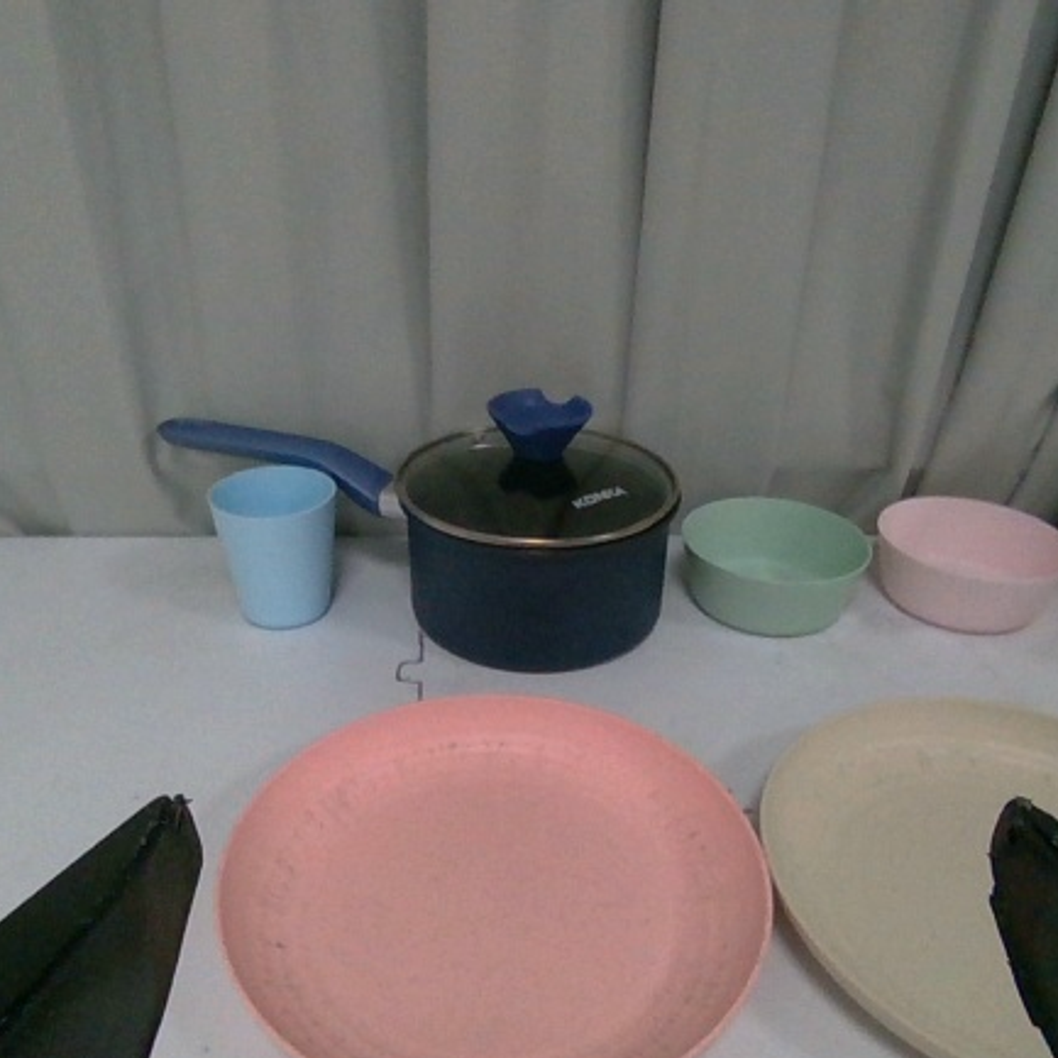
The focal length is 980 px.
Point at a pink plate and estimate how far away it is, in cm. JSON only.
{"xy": [492, 902], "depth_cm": 42.1}
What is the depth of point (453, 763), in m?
0.49
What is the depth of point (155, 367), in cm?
62.6
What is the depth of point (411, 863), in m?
0.44
